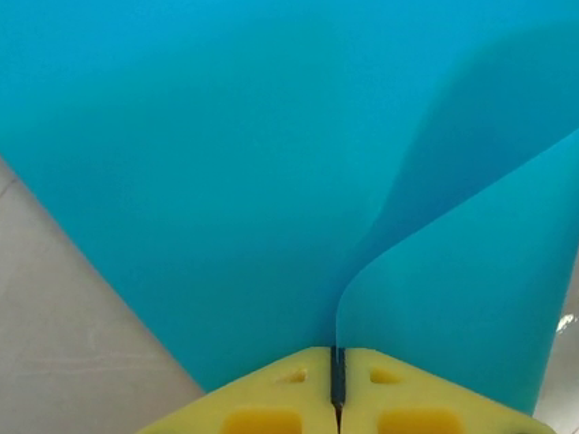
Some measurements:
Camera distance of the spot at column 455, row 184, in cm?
9.9 cm

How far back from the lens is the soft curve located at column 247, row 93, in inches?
3.2 in

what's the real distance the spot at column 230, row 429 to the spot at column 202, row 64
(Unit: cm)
5.1 cm

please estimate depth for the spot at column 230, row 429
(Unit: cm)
7.3 cm

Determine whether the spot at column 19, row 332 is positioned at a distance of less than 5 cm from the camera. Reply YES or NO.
NO

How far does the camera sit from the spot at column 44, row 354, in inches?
3.1 in

